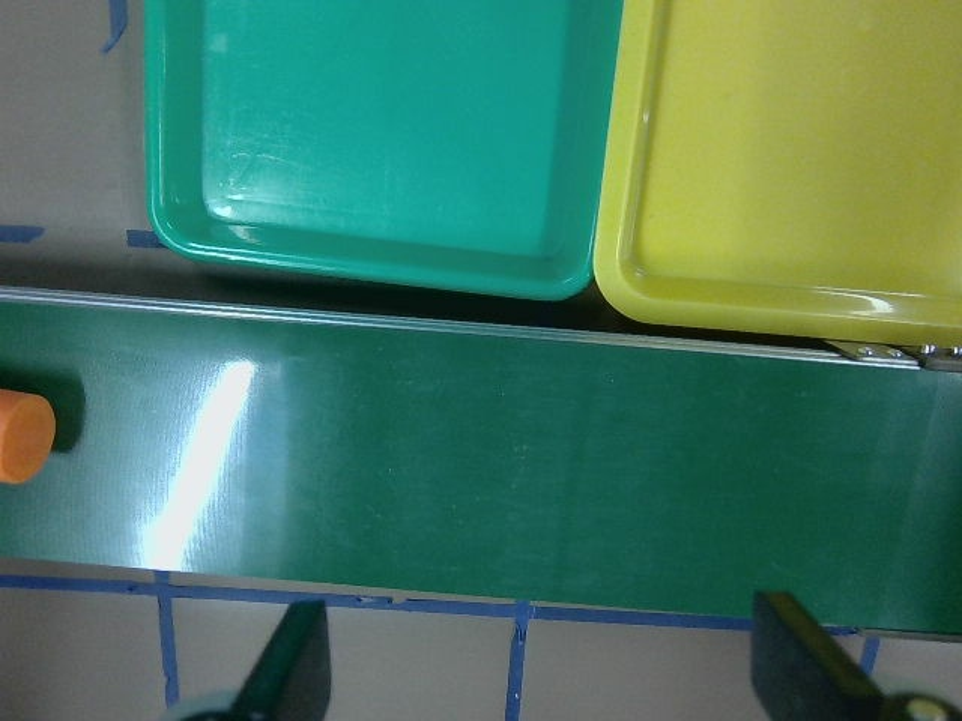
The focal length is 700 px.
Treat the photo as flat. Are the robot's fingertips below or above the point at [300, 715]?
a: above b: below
a
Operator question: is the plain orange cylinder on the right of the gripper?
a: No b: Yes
a
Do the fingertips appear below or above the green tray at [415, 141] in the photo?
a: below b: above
a
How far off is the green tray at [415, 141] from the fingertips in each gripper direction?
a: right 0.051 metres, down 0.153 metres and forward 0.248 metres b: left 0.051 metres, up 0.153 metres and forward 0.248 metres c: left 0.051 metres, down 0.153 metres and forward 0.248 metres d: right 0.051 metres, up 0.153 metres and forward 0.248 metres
b
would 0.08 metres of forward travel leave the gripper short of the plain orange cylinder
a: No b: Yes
b
